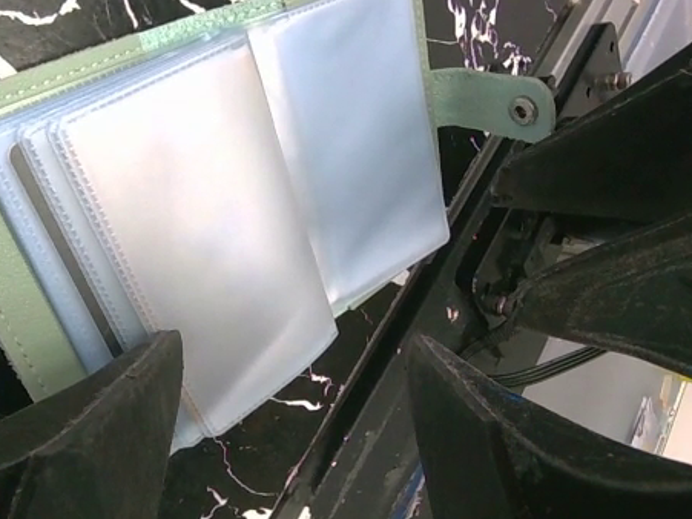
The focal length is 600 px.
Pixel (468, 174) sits 27.2 cm from the camera.
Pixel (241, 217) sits 15.8 cm from the camera.
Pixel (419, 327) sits 26.8 cm from the camera.
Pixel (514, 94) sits 20.1 cm from the camera.
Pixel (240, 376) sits 16.7 cm from the camera.
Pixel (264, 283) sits 16.8 cm from the camera.
